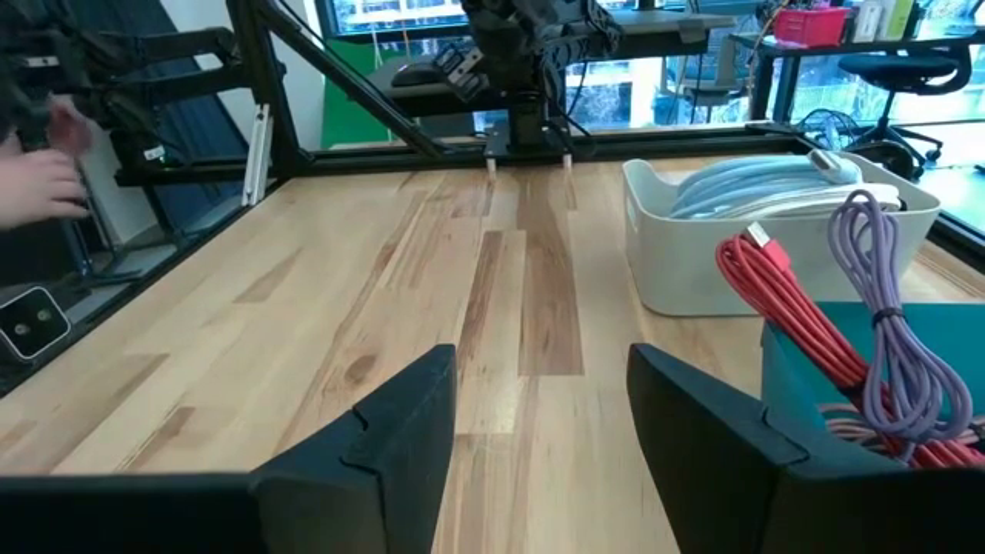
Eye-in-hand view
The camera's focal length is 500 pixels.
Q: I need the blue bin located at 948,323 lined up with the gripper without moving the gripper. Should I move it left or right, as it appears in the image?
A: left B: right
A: A: left
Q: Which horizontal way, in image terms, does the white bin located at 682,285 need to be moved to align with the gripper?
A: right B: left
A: B: left
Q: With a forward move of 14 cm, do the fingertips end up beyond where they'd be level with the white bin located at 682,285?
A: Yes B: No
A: B: No
